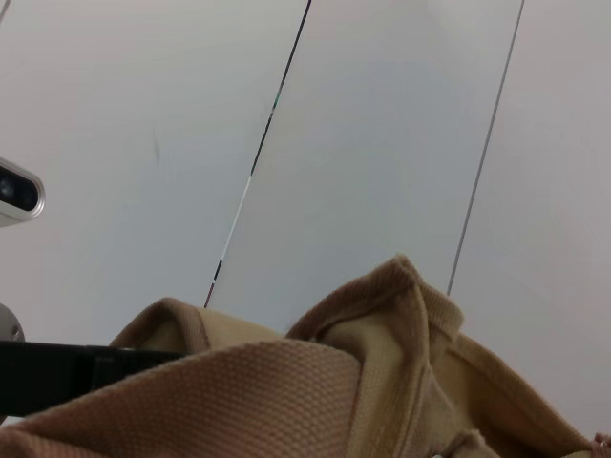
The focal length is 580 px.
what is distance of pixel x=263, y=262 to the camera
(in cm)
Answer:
Around 86.4 centimetres.
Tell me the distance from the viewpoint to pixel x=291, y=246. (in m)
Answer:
Around 0.847 metres.
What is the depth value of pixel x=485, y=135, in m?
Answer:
Around 0.686 metres.
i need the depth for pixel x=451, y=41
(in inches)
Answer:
Around 29.7 inches.
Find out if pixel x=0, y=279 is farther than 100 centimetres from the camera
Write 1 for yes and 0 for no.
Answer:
0
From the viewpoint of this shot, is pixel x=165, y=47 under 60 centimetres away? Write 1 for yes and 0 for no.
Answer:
0
